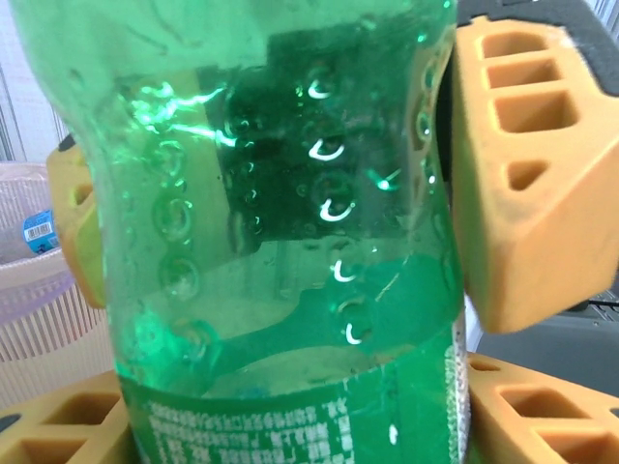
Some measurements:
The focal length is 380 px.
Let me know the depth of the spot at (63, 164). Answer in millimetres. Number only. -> 80
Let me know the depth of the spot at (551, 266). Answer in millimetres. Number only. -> 47
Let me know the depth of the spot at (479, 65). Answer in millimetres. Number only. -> 65
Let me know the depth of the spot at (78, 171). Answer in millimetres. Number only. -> 77
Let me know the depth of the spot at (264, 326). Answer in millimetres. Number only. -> 50
